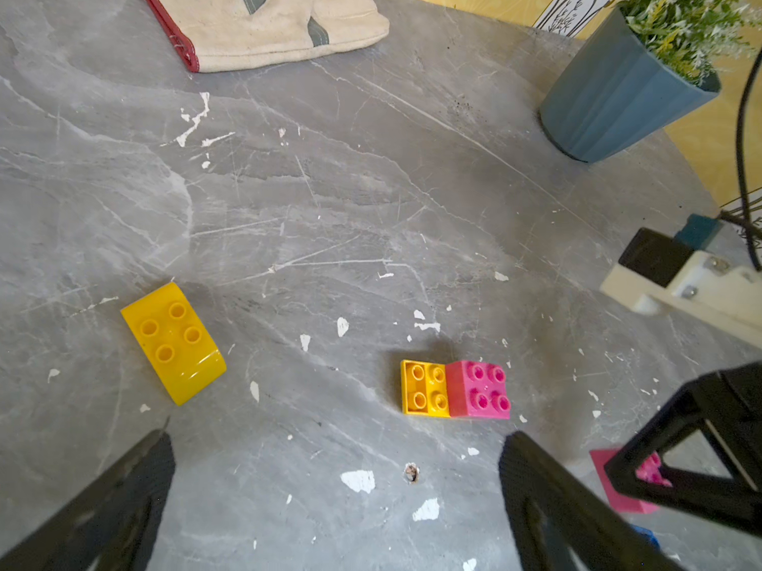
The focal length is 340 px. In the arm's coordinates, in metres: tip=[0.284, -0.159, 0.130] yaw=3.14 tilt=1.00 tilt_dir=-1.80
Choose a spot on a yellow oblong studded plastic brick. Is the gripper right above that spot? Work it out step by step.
Yellow oblong studded plastic brick: pixel (162, 319)
Where the gripper would land: (262, 451)
Gap right in the picture ≈ -0.065 m
Gap up in the picture ≈ 0.062 m
Picture right, in the arm's axes = (cos(yaw), sin(yaw)) = (cos(3.14), sin(3.14)) = (-1.000, 0.002)
Picture up, in the arm's axes = (-sin(yaw), cos(yaw)) = (-0.002, -1.000)
Move = gap right · picture right + gap up · picture up = -0.065 · (-1.000, 0.002) + 0.062 · (-0.002, -1.000) = (0.065, -0.062) m
Target = tip + move = (0.284, -0.159) + (0.065, -0.062) = (0.349, -0.221) m
Distance to move = √(0.065² + (-0.062)²) = 0.090 m
Lined up (within 0.02 m)? 0.090 ≥ 0.02, so no
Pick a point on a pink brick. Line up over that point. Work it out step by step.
Pink brick: pixel (475, 380)
Where the gripper would land: (262, 451)
Gap right in the picture ≈ 0.124 m
Gap up in the picture ≈ 0.036 m
Picture right, in the arm's axes = (cos(yaw), sin(yaw)) = (cos(3.14), sin(3.14)) = (-1.000, 0.002)
Picture up, in the arm's axes = (-sin(yaw), cos(yaw)) = (-0.002, -1.000)
Move = gap right · picture right + gap up · picture up = 0.124 · (-1.000, 0.002) + 0.036 · (-0.002, -1.000) = (-0.124, -0.036) m
Target = tip + move = (0.284, -0.159) + (-0.124, -0.036) = (0.160, -0.195) m
Distance to move = √((-0.124)² + (-0.036)²) = 0.129 m
Lined up before moving (within 0.02 m)? 0.129 ≥ 0.02, so no
